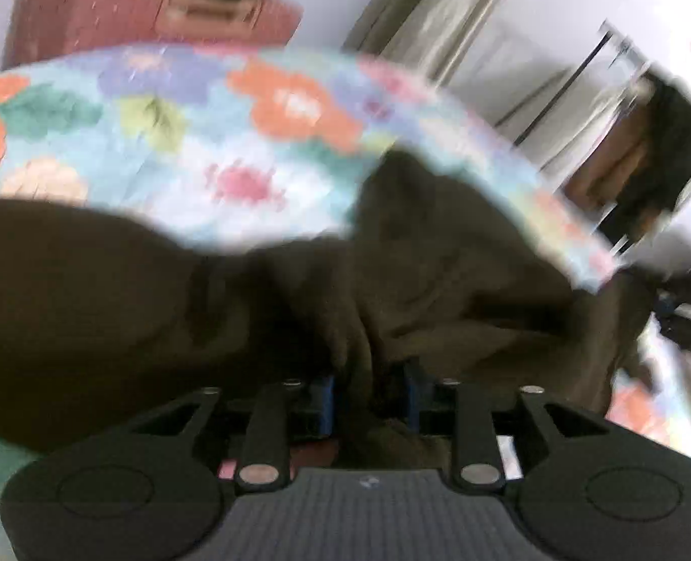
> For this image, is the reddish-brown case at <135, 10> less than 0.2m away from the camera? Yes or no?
no
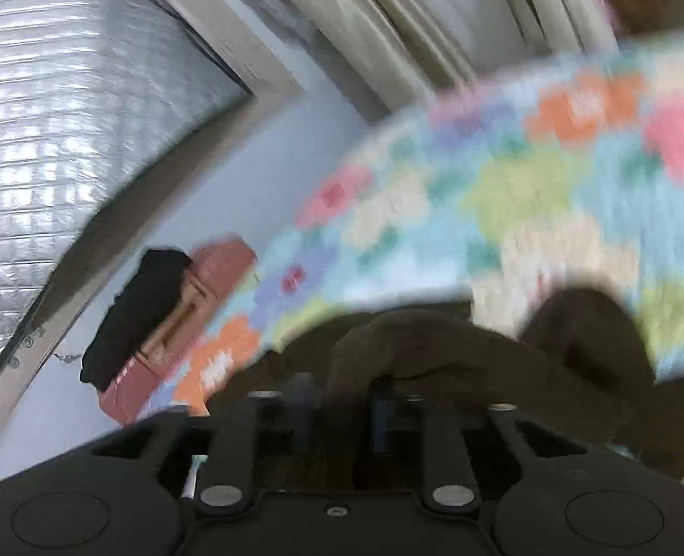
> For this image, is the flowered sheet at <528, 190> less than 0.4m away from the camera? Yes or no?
yes
